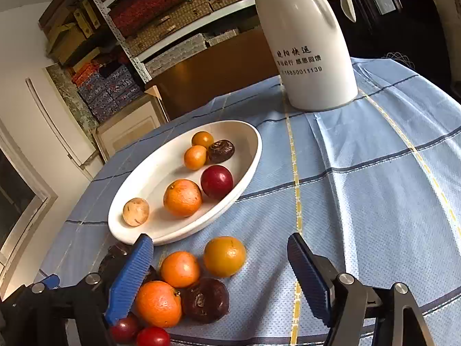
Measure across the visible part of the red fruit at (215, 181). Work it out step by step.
True size ≈ 3.8 cm
Edge pixels: (204, 193), (228, 170)
Apparent size = sqrt((228 - 204)^2 + (193 - 170)^2) = 33 px
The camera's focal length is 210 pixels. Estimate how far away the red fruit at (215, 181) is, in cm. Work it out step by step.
Distance from the camera = focal length * true size / apparent size = 210 * 3.8 / 33 = 24.2 cm
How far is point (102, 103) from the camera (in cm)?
134.7
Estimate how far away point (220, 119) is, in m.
0.468
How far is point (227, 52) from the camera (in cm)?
97.2
